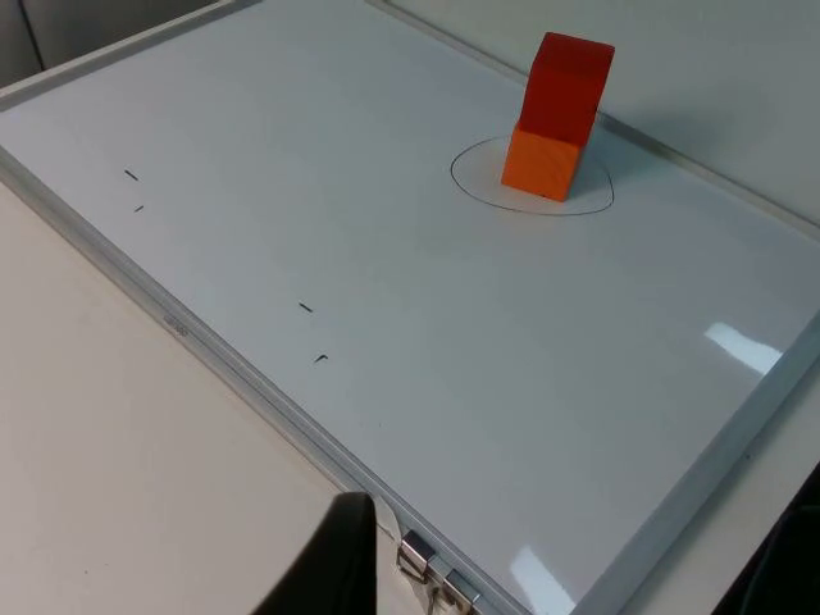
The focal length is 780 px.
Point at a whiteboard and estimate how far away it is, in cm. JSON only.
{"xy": [383, 256], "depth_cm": 53.8}
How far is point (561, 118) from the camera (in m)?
0.539
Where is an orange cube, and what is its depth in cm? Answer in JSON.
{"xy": [543, 162], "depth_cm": 56.5}
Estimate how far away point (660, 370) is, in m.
0.487
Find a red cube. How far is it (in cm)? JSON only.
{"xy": [569, 87], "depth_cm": 52.3}
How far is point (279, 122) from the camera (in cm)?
63.3
